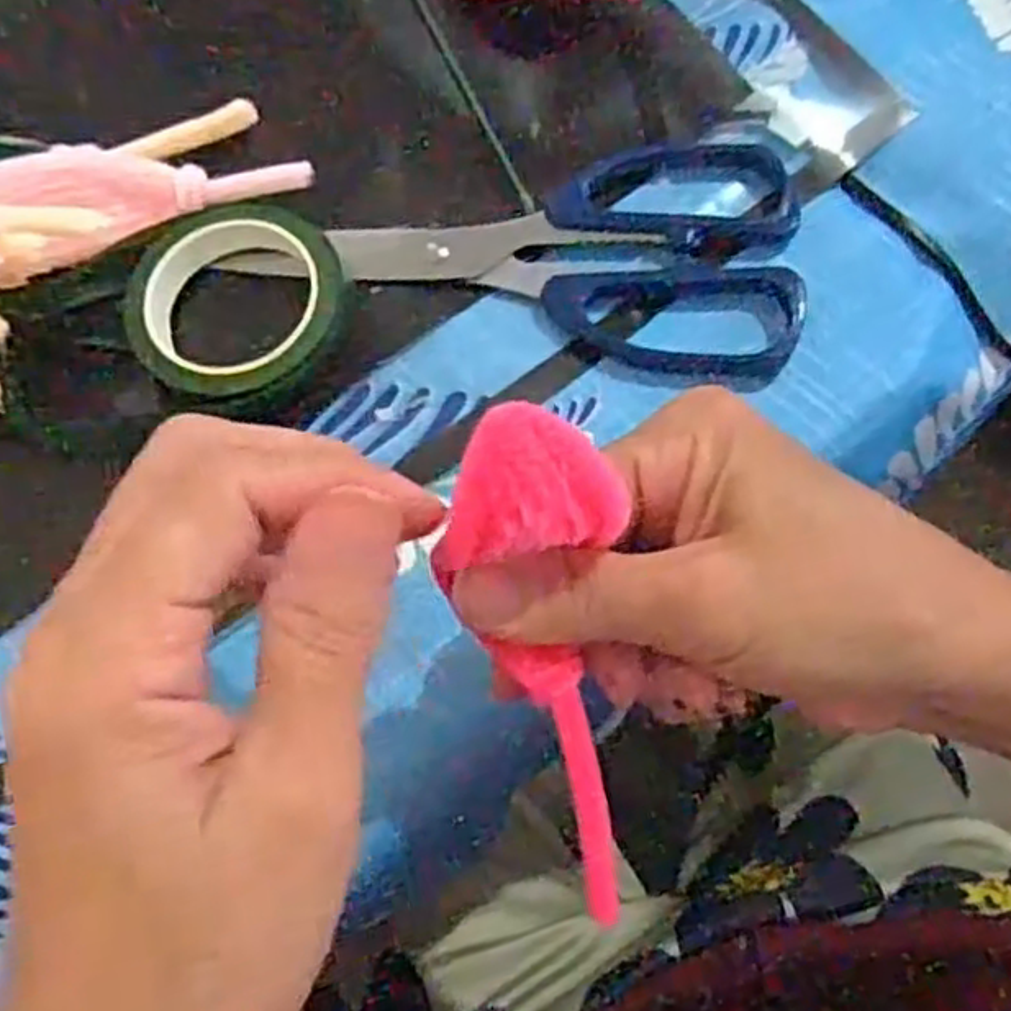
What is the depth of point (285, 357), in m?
0.28
